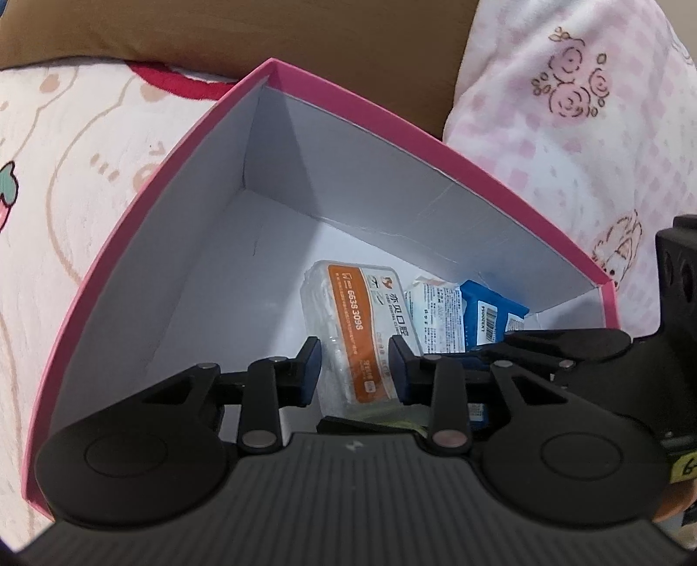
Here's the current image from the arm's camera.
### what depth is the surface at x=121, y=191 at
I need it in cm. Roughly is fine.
19 cm.

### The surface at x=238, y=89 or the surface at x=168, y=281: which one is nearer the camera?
The surface at x=238, y=89.

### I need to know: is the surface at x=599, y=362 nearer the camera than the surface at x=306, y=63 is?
Yes.

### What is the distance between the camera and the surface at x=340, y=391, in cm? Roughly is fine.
15 cm.

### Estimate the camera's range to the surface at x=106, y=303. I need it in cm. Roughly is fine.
8 cm.

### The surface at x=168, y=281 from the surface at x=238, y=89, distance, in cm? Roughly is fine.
10 cm.

